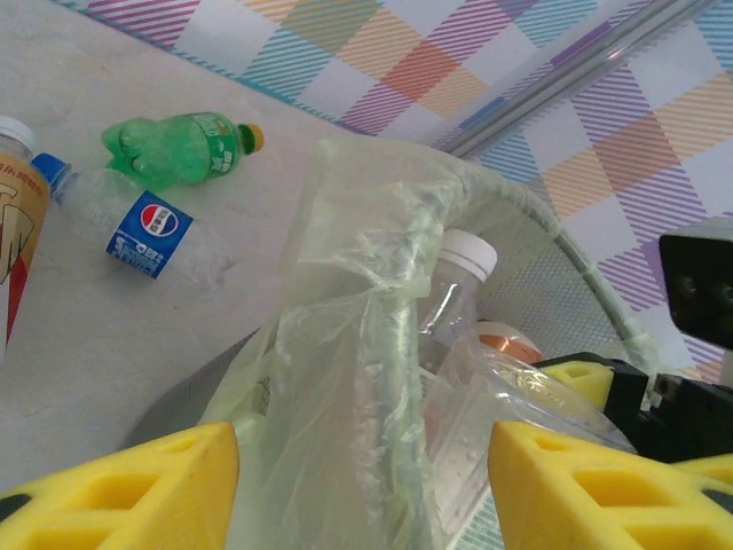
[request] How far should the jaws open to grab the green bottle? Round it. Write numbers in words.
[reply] Six centimetres
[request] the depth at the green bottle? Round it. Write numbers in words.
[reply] Thirty-eight centimetres
